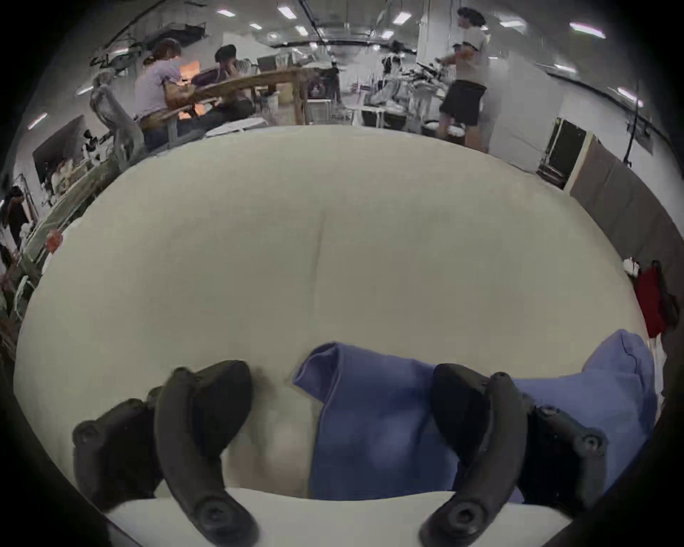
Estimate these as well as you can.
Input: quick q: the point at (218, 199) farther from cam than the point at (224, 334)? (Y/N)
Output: Y.
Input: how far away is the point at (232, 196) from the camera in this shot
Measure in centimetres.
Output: 19.3
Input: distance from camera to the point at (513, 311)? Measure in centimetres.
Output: 11.6
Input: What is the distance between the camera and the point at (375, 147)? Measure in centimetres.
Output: 32.5
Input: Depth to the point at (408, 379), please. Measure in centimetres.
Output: 8.7
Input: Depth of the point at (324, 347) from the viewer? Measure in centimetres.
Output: 9.9
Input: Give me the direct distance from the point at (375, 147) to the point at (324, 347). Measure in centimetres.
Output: 36.0
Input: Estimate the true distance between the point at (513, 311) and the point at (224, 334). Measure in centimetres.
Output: 19.6
